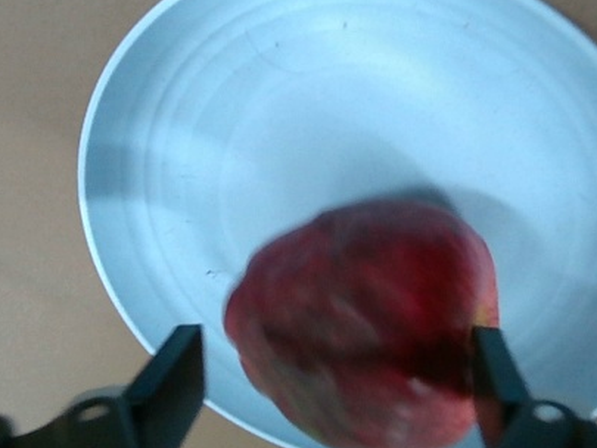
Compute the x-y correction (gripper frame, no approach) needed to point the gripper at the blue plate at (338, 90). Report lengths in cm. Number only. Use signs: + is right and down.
(-0.1, -8.1)

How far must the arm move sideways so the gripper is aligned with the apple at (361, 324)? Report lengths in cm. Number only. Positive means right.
0.7

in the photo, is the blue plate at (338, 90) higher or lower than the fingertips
higher

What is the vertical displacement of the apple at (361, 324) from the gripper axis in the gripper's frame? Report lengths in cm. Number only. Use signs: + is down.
-1.9

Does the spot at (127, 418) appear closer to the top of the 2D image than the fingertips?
no

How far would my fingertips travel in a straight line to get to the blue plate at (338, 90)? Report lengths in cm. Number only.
8.8

